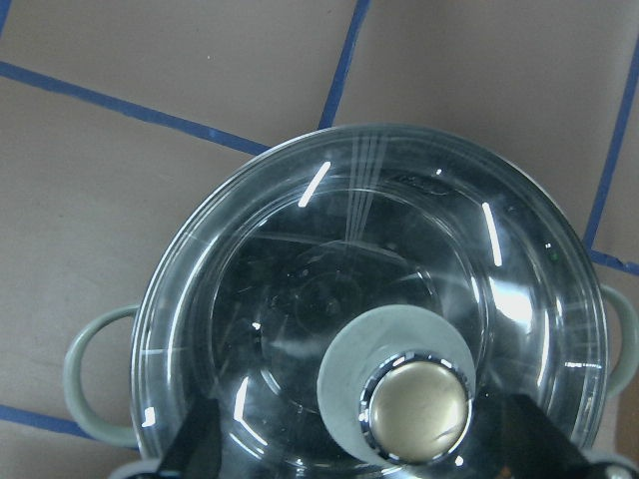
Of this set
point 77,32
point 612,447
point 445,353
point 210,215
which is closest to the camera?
point 445,353

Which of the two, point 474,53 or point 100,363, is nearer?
point 100,363

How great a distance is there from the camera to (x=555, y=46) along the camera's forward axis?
1.243 ft

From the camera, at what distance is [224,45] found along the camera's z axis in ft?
1.135

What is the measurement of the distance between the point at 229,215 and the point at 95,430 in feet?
0.408

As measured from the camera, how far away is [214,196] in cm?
22.4

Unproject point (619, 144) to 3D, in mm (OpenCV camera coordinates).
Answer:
(250, -80, 389)

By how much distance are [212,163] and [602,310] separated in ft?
0.891

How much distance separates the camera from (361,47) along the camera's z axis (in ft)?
1.177

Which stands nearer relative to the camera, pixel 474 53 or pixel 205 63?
pixel 205 63

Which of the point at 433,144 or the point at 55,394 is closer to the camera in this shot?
the point at 433,144

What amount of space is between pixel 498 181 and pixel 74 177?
11.44 inches

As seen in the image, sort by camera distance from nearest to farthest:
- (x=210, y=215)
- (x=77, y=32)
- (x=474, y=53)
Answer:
(x=210, y=215), (x=77, y=32), (x=474, y=53)

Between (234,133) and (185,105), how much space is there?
0.134 ft

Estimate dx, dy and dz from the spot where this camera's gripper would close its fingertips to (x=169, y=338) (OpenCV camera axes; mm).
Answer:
(-88, -9, 66)

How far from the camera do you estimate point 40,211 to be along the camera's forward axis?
13.21 inches

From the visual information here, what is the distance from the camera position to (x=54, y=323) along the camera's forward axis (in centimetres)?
34.0

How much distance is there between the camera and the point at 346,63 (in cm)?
35.8

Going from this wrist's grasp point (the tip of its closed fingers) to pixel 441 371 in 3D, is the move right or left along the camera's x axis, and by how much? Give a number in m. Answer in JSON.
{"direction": "right", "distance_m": 0.033}

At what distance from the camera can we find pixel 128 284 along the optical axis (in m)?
0.345

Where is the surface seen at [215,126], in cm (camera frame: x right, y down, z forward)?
(-8.2, -8.5, 34.8)

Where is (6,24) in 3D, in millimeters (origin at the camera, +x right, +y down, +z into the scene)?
(-227, -154, 328)

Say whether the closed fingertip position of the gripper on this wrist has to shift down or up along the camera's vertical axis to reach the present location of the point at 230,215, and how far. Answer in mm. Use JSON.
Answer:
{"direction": "up", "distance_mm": 70}

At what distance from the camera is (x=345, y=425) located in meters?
0.191

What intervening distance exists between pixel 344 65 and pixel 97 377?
30.3 cm

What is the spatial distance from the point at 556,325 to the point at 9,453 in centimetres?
38.6

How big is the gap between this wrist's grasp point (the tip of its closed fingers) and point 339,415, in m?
0.036
